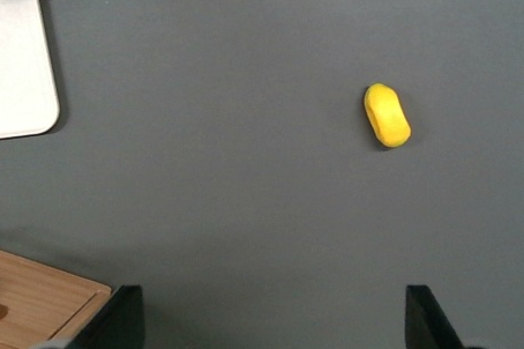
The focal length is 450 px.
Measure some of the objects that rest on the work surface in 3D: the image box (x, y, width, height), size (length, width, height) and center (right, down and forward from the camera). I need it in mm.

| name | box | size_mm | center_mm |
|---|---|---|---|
| yellow object | [364, 83, 47, 65] | [82, 43, 50] | [158, -77, 566] |

